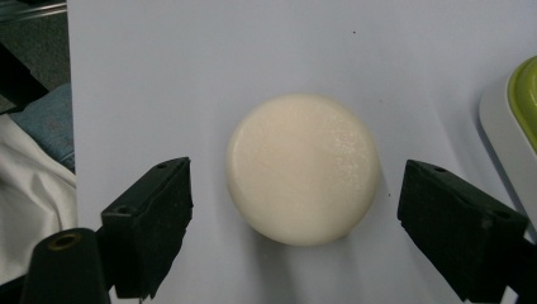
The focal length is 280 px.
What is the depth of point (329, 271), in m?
0.133
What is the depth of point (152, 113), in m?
0.158
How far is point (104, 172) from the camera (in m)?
0.149
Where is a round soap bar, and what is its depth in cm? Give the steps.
Position in the image: (302, 167)
Edge pixels: (227, 169), (380, 169)
Size in pixels = 380 - 227 = 153 px
True size ~ 6.2 cm
Distance from the camera = focal length * true size / size in pixels = 280 * 6.2 / 153 = 11.3 cm
